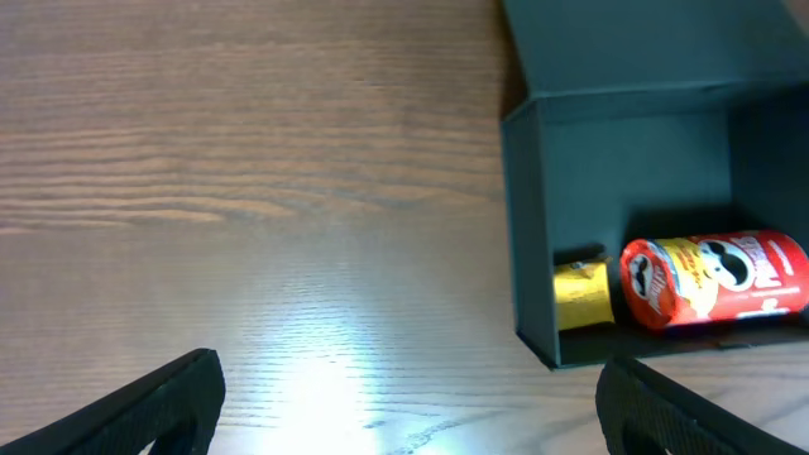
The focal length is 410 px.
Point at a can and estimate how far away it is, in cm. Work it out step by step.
Position in the image: (721, 277)
Endpoints: (711, 235), (718, 320)
Apparent span = √((718 − 711)² + (320 − 235)²) = 85 px
Actual span ≈ 6.1 cm
Distance = focal length × actual span / apparent span = 410 × 6.1 / 85 = 29.4 cm
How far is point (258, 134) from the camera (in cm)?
33.8
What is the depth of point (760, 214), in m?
0.323
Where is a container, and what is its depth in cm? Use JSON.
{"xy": [655, 132], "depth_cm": 34.7}
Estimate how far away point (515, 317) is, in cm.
35.1
